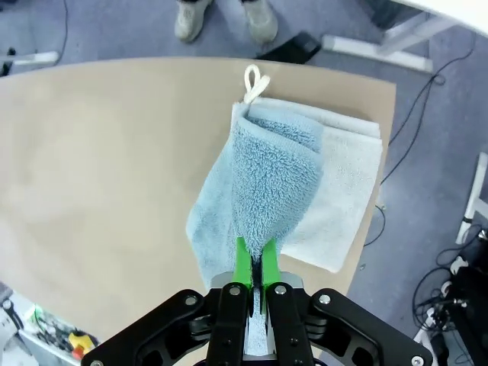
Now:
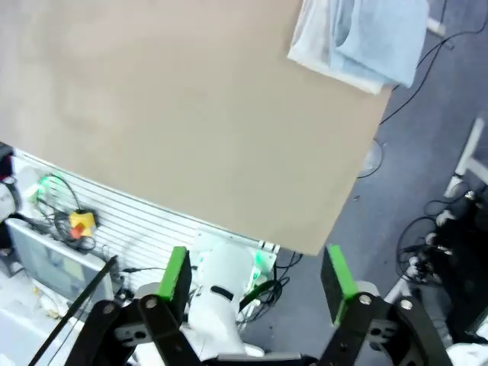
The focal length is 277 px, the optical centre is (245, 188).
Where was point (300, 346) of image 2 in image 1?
out of view
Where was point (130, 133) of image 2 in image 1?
[92, 298]
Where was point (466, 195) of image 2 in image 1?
[479, 235]
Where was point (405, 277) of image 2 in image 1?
[424, 328]
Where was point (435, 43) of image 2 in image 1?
[423, 82]
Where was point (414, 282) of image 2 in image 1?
[433, 330]
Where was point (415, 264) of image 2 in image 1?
[433, 315]
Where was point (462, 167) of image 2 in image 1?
[470, 210]
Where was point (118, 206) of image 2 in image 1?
hidden
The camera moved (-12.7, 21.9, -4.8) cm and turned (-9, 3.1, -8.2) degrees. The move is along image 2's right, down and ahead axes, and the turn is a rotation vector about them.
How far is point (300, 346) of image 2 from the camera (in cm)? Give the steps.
Match in image 1: out of view, so can't triangulate
Estimated depth ≈ 214.7 cm
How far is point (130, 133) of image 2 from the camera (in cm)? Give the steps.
Match in image 1: (92, 298)
Lens distortion: too large to triangulate
Estimated depth ≈ 54.3 cm
